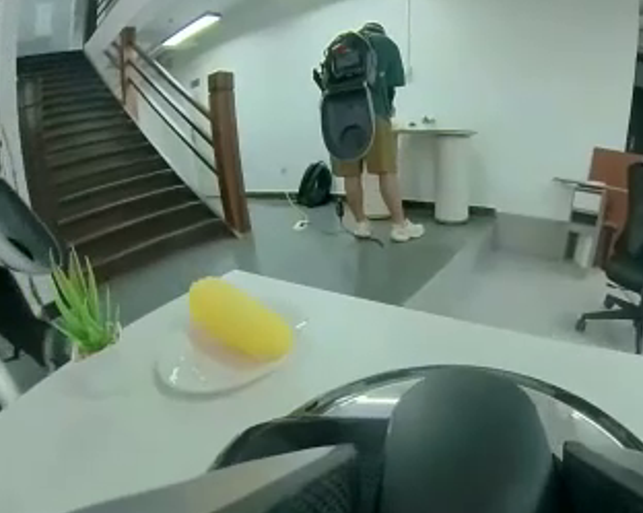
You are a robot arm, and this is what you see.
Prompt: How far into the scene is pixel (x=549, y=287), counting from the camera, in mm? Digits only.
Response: 1707

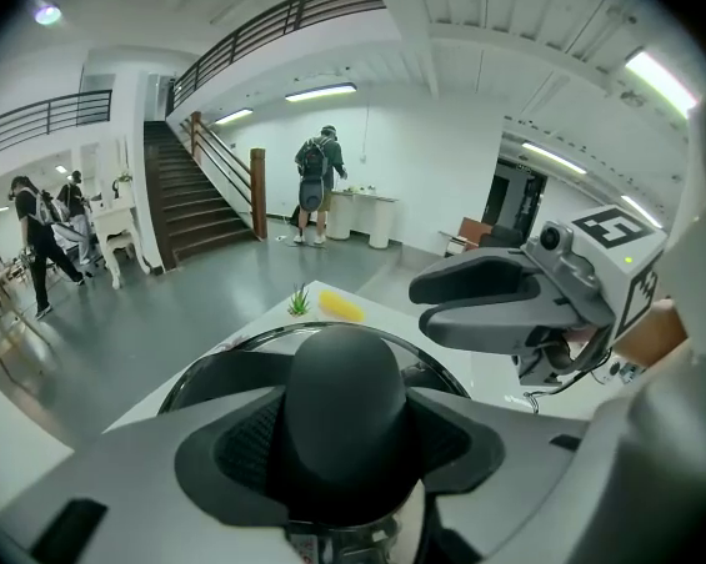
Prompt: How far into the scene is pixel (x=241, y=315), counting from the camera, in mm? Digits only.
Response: 1234

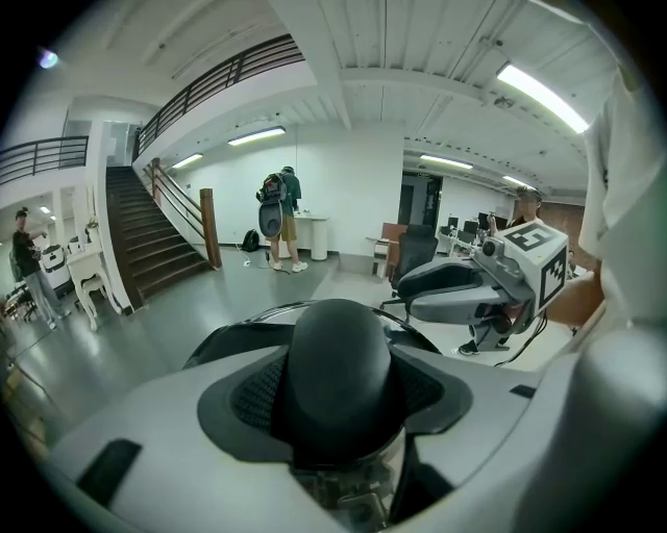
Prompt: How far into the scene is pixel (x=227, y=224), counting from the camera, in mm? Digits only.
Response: 3319

